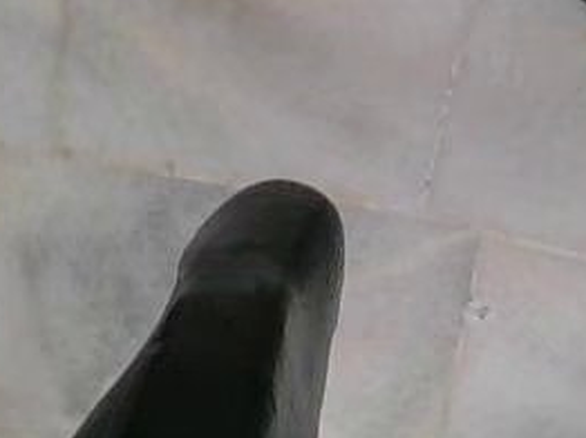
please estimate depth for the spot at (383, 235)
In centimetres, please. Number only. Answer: 62.0
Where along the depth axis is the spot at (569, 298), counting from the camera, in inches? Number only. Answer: 23.7
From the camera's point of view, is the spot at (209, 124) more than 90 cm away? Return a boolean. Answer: false
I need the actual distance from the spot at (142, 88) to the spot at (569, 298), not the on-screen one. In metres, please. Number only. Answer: 0.324
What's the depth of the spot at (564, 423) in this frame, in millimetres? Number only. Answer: 630
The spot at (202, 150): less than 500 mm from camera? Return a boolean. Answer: false
